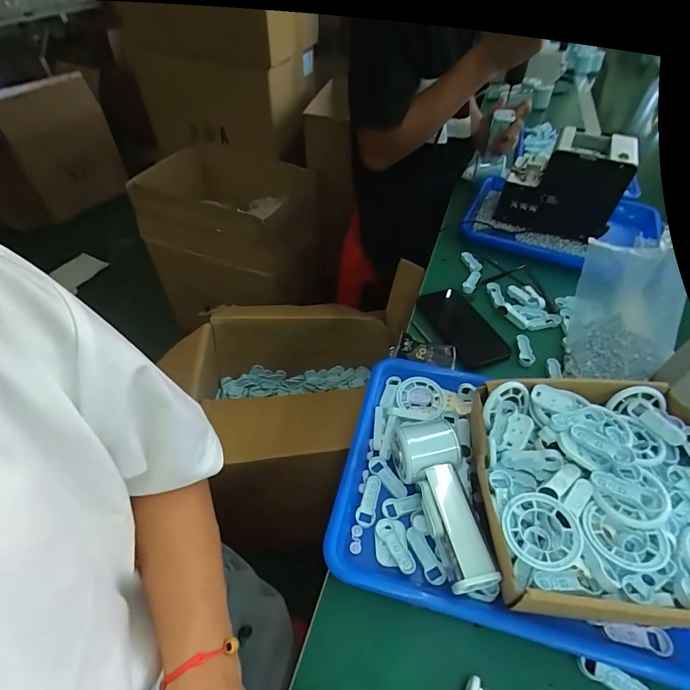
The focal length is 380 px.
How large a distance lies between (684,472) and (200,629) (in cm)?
43.3

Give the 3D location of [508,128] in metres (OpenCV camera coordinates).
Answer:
(0.293, -0.390, 0.684)

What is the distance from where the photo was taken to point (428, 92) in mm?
570

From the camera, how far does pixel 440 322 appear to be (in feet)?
1.961

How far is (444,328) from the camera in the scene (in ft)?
1.985

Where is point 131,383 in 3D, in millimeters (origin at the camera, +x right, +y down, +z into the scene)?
(-115, 21, 205)

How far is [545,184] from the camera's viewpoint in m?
0.617

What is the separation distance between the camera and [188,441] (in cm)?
27.1

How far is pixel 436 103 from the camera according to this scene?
1.927ft

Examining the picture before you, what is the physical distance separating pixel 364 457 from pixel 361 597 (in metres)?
0.125

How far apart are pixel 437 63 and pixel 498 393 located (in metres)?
0.585

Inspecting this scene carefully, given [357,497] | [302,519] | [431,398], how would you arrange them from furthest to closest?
1. [302,519]
2. [431,398]
3. [357,497]

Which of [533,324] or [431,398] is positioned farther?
[533,324]

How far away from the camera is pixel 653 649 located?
1.009 ft

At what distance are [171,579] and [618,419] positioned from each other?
42.5cm

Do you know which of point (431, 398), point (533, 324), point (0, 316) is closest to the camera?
point (0, 316)

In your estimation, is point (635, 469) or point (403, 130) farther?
point (403, 130)

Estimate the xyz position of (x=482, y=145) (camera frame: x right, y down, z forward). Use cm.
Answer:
(28.7, -41.7, 79.4)

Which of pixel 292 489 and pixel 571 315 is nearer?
pixel 571 315

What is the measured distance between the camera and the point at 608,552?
294 millimetres

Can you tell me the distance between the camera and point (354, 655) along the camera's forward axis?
32.0cm

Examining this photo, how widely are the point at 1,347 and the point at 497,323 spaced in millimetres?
557

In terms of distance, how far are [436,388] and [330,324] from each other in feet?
1.447
